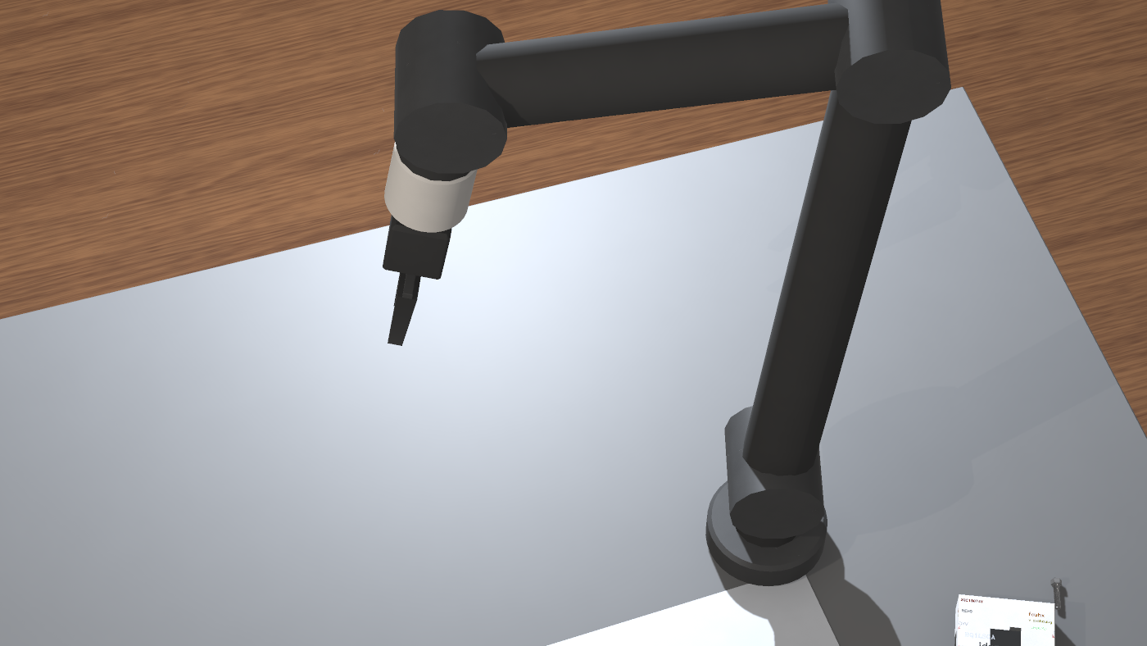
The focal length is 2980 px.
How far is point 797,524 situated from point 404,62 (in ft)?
2.24

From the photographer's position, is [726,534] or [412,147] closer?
[412,147]

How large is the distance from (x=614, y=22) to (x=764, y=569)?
5.208 feet

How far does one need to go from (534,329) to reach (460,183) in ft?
2.12

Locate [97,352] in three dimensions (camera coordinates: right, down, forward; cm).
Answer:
(-47.9, 3.0, 300.1)

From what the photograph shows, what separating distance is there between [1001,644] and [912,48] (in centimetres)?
76.3

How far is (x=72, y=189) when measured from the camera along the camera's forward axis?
13.340ft

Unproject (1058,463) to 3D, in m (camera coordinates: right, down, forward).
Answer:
(0.479, 0.139, 2.947)

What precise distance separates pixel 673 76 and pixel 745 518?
60.8 cm

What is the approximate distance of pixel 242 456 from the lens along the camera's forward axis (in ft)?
9.62

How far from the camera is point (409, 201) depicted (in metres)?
2.41

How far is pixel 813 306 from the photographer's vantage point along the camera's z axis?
2531 millimetres

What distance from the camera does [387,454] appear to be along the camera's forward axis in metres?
2.94

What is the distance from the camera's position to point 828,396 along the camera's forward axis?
265.4 centimetres

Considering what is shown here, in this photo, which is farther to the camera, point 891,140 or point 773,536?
point 773,536

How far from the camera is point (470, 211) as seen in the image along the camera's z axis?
10.226 ft

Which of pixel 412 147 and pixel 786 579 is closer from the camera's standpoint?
pixel 412 147

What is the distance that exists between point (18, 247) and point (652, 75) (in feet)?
6.21

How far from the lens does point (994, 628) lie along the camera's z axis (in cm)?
280.2

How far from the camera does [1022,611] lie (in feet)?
9.23

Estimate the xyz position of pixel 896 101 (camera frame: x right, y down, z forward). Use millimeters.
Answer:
(248, -170, 2288)
